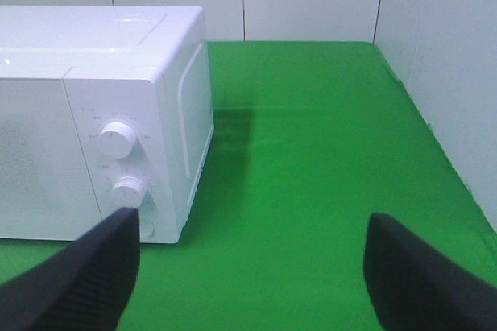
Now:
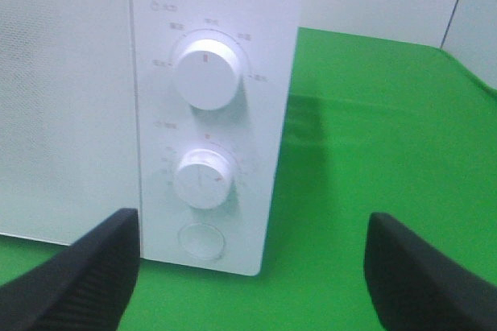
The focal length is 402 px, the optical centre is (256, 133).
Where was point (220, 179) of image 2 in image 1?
[136, 192]
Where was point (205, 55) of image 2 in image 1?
[110, 133]
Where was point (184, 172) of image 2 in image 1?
[115, 192]
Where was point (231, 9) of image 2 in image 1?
[121, 106]
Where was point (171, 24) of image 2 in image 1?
[93, 117]
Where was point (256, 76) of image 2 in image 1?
[144, 136]
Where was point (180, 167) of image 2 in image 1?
[113, 188]
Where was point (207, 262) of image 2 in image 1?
[147, 240]
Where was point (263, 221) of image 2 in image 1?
[172, 211]
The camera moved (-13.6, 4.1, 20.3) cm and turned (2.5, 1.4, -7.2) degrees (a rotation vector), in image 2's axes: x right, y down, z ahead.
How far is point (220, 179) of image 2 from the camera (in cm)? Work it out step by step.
In image 1: (136, 192)
Lens distortion: small
Corrected for the turn = (136, 192) rotated by (-2.5, -1.4, 7.2) degrees = (117, 194)
Parallax in x = 117 - 220 = -103 px
Pixels from centre = 117 - 256 = -139 px
Depth = (focal length * move right - pixels from centre * move ahead) / parallax = (402 * (-13.6) - (-139) * 20.3) / (-103) = (-5467.2 - (-2821.7)) / (-103) = -2645.5 / (-103) = 25.7 cm
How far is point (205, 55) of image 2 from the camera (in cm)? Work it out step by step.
In image 1: (110, 133)
Lens distortion: small
Corrected for the turn = (110, 133) rotated by (-2.5, -1.4, 7.2) degrees = (99, 131)
Parallax in x = 99 - 205 = -106 px
Pixels from centre = 99 - 256 = -157 px
Depth = (focal length * move right - pixels from centre * move ahead) / parallax = (402 * (-13.6) - (-157) * 20.3) / (-106) = (-5467.2 - (-3187.1)) / (-106) = -2280.1 / (-106) = 21.5 cm
